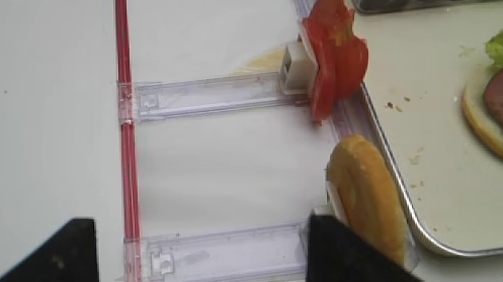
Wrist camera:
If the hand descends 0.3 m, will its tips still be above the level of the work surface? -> No
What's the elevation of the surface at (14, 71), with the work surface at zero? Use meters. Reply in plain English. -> Its height is 0.000 m.
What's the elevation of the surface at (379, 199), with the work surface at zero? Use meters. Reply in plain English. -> Its height is 0.091 m.
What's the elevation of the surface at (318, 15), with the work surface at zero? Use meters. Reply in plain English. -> Its height is 0.039 m.
